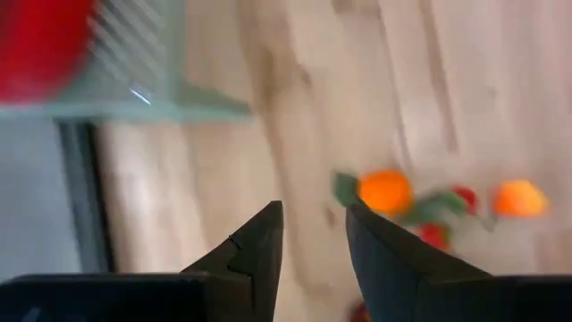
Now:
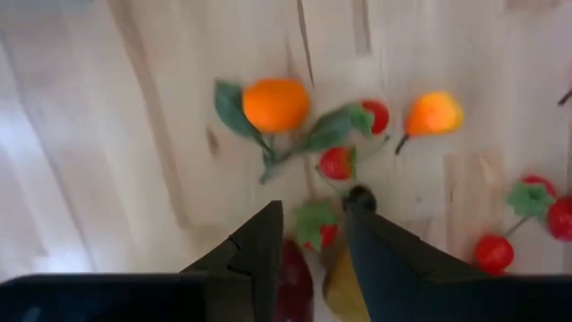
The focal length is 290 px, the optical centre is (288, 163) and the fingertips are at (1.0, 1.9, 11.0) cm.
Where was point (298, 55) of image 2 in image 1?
[398, 154]
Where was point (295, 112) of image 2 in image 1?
[399, 197]
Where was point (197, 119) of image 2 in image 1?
[315, 195]
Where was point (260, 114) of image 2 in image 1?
[372, 199]
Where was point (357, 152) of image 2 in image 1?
[451, 229]
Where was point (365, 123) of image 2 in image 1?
[460, 208]
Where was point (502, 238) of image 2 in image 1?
out of view
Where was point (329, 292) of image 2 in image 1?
out of view
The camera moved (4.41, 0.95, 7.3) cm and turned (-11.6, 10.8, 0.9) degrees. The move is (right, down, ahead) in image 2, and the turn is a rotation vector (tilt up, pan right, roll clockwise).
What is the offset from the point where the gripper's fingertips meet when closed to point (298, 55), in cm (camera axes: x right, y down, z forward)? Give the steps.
Match in image 1: (398, 154)
Lens distortion: small
Without the rotation = (398, 154) rotated by (11.6, -10.8, -0.9) degrees = (340, 95)
Shift in x = 340 − 298 = 42 px
Pixels from centre = 340 − 288 = 52 px
Depth = (focal length × move right − pixels from centre × move ahead) / shift = (290 × 4.41 − 52 × 7.3) / 42 = (1278.9 − 379.6) / 42 = 899.3 / 42 = 21.4 cm
Right of the camera = (x − centre x) × depth / focal length = (298 − 288) × 21.4 / 290 = 0.7 cm
Down from the camera = (y − centre y) × depth / focal length = (55 − 163) × 21.4 / 290 = -8.0 cm
Offset = (right, down, depth) − fingertips = (0.7, -8.0, 21.4) − (1.0, 1.9, 11.0) = (-0.3, -9.9, 10.4) cm
Is that point where the fingertips would close? no
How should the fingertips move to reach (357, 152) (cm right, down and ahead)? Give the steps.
Match in image 1: (451, 229)
Lens distortion: small, but the parallax is too slight for a reliable depth
Depth by eye ≈ 21.7 cm
Right of the camera = (x − centre x) × depth / focal length = (357 − 288) × 21.7 / 290 = 5.2 cm
Down from the camera = (y − centre y) × depth / focal length = (152 − 163) × 21.7 / 290 = -0.8 cm
Offset = (right, down, depth) − fingertips = (5.2, -0.8, 21.7) − (1.0, 1.9, 11.0) = (4.2, -2.7, 10.7) cm
Is that point where the fingertips would close? no
